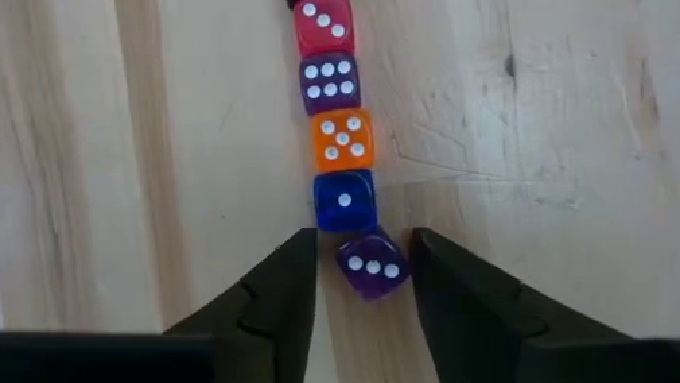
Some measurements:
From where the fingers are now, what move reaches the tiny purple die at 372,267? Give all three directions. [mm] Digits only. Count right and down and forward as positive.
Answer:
+0, +1, -9
